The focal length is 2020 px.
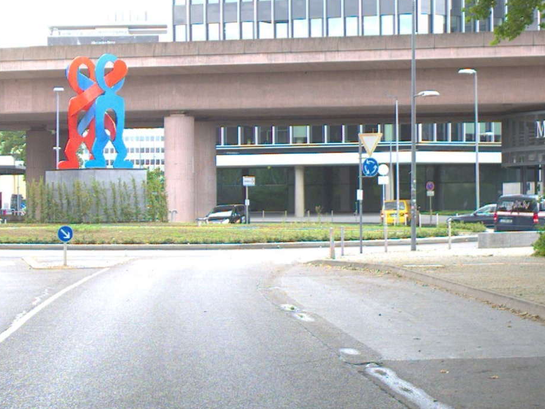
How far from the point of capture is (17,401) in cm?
1591

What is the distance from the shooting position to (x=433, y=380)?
62.3 ft

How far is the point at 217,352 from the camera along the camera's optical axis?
71.4ft

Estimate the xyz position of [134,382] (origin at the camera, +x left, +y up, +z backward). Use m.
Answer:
(1.22, -1.57, -17.87)

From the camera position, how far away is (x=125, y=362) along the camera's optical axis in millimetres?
20234

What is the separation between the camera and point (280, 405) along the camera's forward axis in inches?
634

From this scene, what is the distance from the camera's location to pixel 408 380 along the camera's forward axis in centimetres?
1920

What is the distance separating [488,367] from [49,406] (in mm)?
6160

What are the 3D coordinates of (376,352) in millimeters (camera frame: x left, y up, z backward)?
(-1148, -1635, -22540)

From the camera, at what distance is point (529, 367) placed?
20216 millimetres

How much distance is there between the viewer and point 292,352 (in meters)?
22.5

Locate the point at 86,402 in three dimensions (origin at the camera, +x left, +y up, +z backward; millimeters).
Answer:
(1481, -1561, -16027)

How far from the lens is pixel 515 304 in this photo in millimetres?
31775
